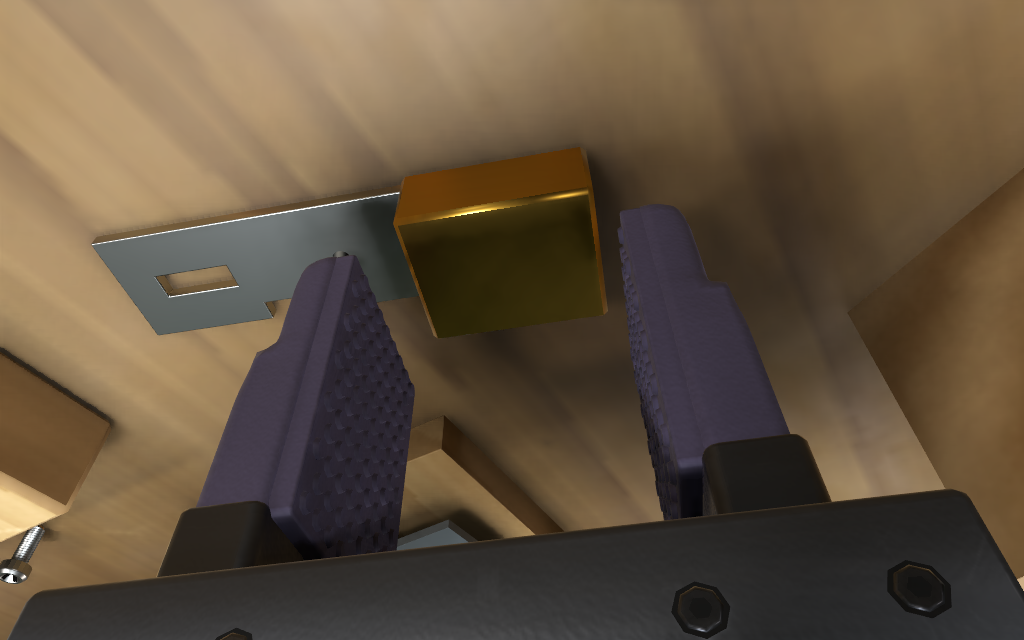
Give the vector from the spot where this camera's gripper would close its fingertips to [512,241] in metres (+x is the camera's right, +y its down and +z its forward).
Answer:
(0.001, -0.013, 0.001)

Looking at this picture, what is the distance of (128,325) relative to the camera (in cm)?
16.9

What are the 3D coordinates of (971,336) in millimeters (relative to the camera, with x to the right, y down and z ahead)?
(92, 3, 138)

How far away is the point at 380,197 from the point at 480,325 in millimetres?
34

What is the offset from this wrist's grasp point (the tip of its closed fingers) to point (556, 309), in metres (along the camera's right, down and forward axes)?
(0.011, 0.000, 0.013)

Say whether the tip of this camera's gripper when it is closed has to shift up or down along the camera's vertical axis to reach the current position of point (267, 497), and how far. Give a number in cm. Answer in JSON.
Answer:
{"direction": "down", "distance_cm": 2.4}

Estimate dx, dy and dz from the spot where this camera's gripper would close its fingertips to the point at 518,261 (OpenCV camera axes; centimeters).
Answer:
(0.3, -1.0, 0.4)

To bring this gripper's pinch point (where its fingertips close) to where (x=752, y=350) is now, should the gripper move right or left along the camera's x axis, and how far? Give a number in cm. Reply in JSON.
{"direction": "right", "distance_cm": 3.2}

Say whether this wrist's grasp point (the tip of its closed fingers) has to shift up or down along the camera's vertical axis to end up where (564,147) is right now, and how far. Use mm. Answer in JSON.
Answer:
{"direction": "up", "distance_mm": 33}

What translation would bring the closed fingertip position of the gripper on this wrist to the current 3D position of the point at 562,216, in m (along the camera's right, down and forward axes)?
(0.011, -0.017, -0.003)

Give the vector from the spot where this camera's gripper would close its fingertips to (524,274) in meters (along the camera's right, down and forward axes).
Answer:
(0.004, -0.007, 0.006)

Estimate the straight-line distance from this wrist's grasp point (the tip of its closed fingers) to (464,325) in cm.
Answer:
1.8

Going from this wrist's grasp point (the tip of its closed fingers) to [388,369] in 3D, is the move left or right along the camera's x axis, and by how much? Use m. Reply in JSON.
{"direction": "left", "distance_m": 0.022}

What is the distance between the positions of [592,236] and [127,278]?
0.105 metres

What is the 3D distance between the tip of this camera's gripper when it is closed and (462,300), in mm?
14

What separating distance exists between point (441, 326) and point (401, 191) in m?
0.030

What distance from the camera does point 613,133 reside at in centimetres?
13.6

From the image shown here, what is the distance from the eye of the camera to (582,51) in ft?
0.409

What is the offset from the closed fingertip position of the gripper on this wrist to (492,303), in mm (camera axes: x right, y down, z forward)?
(-3, -2, 11)

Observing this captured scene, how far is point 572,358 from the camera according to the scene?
0.585ft
